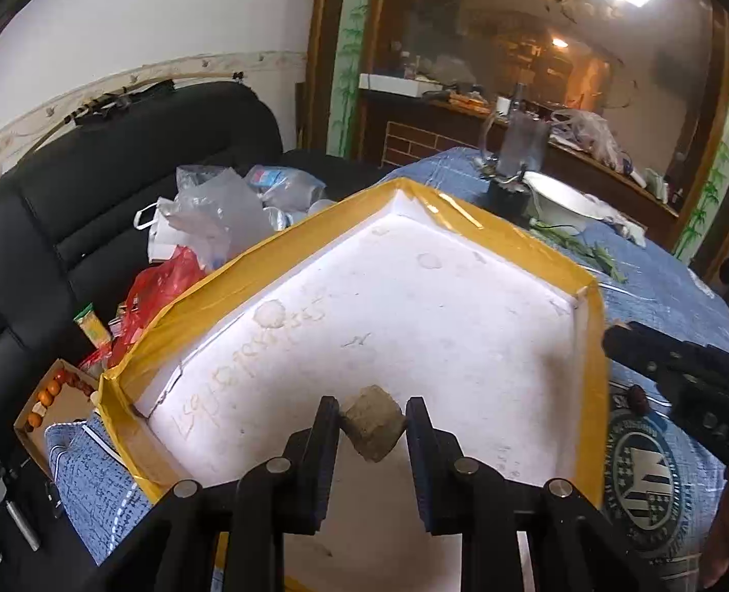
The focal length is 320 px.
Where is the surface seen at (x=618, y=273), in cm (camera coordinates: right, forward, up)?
(35.2, 33.5, 4.1)

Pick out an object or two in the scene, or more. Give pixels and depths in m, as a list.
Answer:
- yellow-rimmed tray (588, 336): 0.214 m

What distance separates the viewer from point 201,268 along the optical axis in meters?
0.516

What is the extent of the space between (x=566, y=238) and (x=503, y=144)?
0.227 m

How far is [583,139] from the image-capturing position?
0.765m

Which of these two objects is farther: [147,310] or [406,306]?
[147,310]

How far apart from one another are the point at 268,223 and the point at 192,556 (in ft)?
2.106

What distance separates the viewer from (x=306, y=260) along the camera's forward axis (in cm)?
23.8

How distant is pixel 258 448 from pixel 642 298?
1.576 feet

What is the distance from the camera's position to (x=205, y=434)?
0.138m

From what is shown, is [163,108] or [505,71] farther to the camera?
[505,71]

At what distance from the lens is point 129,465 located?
8.3 centimetres

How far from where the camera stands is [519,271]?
0.964 feet

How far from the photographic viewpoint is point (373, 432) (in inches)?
3.86

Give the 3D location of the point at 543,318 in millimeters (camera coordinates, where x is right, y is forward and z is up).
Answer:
(159, 249, -17)

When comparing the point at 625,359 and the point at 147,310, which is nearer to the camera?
the point at 625,359

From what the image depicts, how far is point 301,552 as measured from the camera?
0.104 metres

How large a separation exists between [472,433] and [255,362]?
0.441 ft
